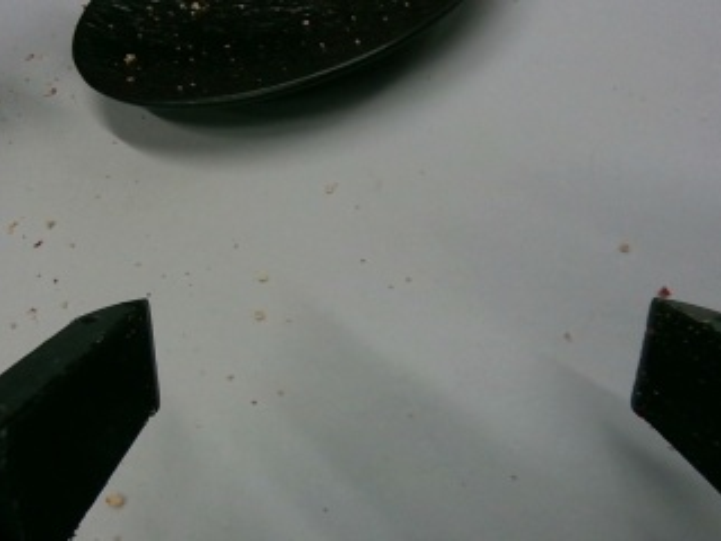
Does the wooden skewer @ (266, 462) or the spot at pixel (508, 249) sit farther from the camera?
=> Not in this picture.
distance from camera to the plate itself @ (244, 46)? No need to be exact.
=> 219 mm.
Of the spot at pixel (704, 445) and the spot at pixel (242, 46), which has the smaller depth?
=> The spot at pixel (704, 445).
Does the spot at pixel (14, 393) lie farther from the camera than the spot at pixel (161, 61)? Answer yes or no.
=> No.
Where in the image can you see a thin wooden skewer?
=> Thin wooden skewer not found.
